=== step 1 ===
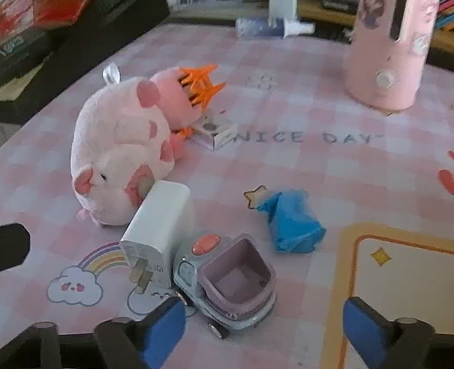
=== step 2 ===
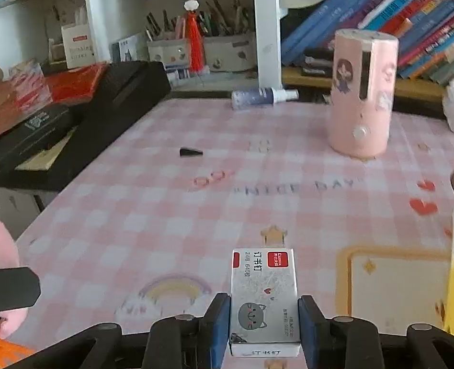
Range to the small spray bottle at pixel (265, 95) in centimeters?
60.5 cm.
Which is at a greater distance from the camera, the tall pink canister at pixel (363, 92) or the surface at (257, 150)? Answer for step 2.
The surface at (257, 150).
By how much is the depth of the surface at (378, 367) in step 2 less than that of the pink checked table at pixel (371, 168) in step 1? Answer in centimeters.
22.3 cm.
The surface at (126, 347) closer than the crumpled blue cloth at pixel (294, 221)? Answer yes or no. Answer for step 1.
Yes.
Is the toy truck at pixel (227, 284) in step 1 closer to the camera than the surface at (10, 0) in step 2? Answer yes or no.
Yes.
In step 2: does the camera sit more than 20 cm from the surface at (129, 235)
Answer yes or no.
Yes.
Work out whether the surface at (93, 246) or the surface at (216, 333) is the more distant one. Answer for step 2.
The surface at (93, 246).
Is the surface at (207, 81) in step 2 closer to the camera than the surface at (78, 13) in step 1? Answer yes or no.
No.
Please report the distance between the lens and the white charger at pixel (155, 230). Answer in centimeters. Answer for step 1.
19.3 cm.
